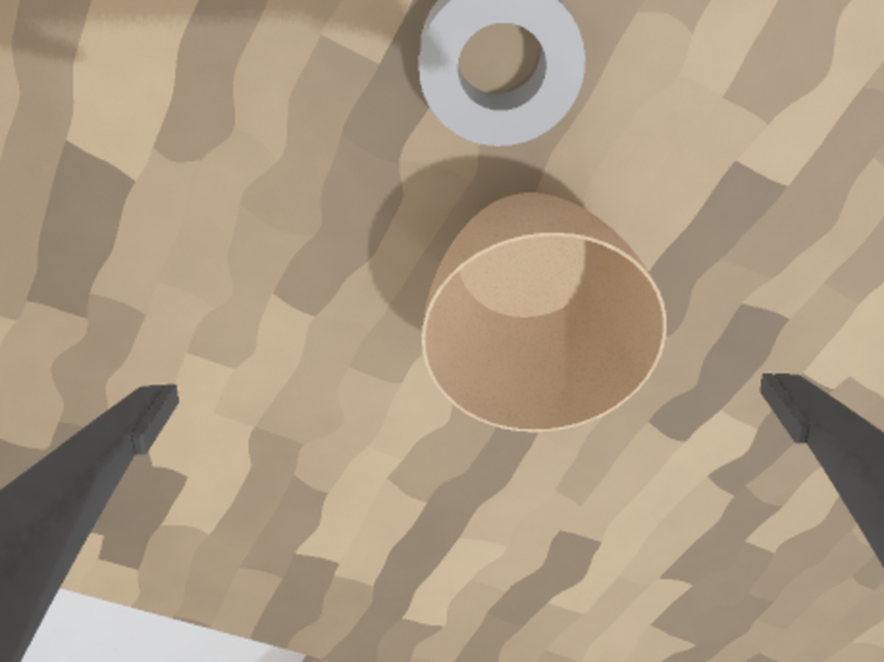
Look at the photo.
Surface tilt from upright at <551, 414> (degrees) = 4
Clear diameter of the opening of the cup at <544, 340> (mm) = 88
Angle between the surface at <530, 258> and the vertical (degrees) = 90
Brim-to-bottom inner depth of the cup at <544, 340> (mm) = 59
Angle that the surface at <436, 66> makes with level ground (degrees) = 0
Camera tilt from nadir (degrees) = 35
